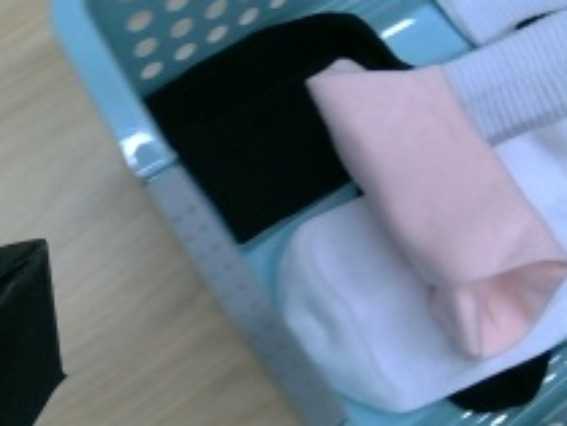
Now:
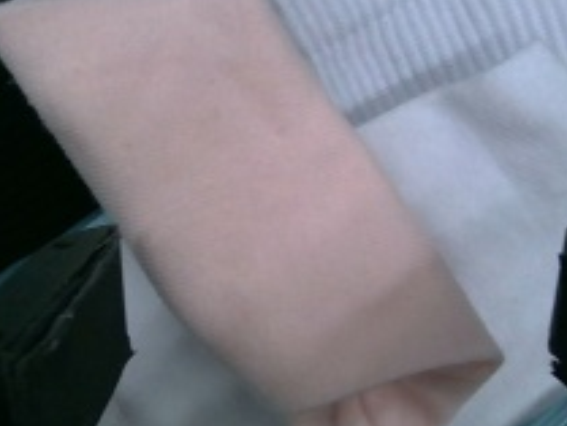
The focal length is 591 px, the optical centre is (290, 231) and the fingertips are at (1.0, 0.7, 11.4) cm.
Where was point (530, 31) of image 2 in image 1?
out of view
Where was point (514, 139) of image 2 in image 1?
out of view
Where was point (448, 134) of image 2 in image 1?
[536, 156]
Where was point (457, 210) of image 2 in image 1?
[541, 199]
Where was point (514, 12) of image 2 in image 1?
out of view
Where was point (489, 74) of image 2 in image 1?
[558, 123]
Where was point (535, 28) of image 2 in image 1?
out of view
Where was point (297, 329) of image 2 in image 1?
[464, 239]
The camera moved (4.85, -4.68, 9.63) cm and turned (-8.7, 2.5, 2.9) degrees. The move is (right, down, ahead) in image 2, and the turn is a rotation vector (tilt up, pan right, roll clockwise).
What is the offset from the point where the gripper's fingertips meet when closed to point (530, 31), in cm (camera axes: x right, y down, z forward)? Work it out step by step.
Same point in image 1: out of view, so can't triangulate
Depth ≈ 13.6 cm
Right of the camera = (x - centre x) × depth / focal length = (530 - 290) × 13.6 / 591 = 5.5 cm
Down from the camera = (y - centre y) × depth / focal length = (31 - 231) × 13.6 / 591 = -4.6 cm
Offset = (right, down, depth) - fingertips = (5.5, -4.6, 13.6) - (1.0, 0.7, 11.4) = (4.5, -5.3, 2.2) cm
Would closing now pinch that exact spot? no
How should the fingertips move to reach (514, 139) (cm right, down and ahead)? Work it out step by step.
Same point in image 1: out of view, so can't triangulate
Depth ≈ 12.7 cm
Right of the camera = (x - centre x) × depth / focal length = (514 - 290) × 12.7 / 591 = 4.8 cm
Down from the camera = (y - centre y) × depth / focal length = (139 - 231) × 12.7 / 591 = -2.0 cm
Offset = (right, down, depth) - fingertips = (4.8, -2.0, 12.7) - (1.0, 0.7, 11.4) = (3.8, -2.7, 1.3) cm
Would closing now pinch that exact spot? no
